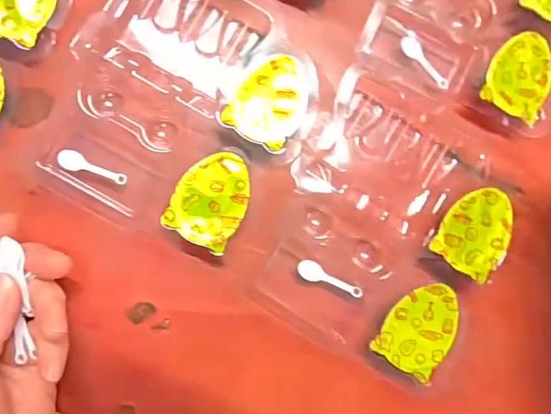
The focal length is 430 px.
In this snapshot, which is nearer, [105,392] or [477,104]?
[105,392]

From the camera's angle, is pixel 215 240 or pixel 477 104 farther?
pixel 477 104

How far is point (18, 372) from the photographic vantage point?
208 mm

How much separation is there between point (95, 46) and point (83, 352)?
172 millimetres

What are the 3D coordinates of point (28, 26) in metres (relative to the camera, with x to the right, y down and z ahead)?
(-0.136, -0.099, 0.222)

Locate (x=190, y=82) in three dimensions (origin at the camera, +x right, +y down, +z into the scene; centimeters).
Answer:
(-5.1, -7.4, 25.2)

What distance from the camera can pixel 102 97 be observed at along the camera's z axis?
0.776 feet

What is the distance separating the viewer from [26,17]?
222mm

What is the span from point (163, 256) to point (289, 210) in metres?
0.077

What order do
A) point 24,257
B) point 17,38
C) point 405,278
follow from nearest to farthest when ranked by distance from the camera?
point 24,257
point 17,38
point 405,278

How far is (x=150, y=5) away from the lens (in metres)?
0.248

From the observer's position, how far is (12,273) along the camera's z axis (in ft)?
0.635

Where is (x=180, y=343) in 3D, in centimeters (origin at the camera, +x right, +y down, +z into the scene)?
(-5.5, 7.8, 24.7)

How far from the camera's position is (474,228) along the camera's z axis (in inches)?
10.36

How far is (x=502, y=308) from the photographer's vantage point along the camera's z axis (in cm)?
28.6

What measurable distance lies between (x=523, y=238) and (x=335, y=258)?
0.125m

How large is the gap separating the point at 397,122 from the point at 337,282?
104 mm

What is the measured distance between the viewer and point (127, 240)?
0.239 meters

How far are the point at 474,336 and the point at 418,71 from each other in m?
0.165

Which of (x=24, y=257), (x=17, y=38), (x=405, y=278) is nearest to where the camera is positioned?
(x=24, y=257)

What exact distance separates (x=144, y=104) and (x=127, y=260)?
9.1 centimetres

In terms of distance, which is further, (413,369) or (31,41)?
(413,369)

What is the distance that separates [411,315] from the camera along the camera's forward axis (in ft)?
0.828
